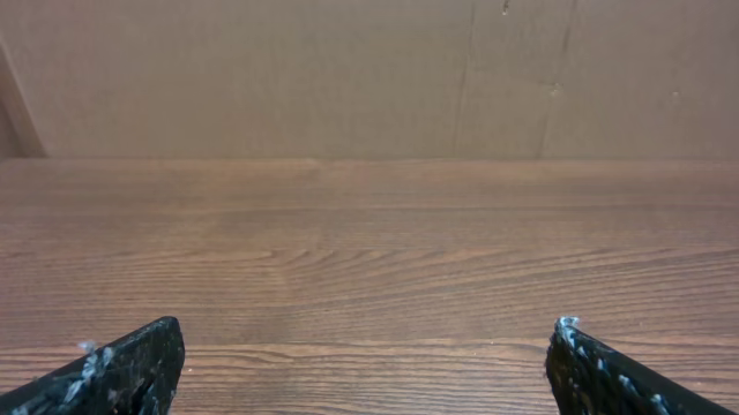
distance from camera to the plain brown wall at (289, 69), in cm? 54.6
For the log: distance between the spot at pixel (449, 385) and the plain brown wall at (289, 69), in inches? 18.3
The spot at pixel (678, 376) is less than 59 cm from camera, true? yes
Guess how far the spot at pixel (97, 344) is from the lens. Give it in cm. 29.2
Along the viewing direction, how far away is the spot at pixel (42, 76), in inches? 21.2
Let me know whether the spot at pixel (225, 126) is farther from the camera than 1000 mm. no
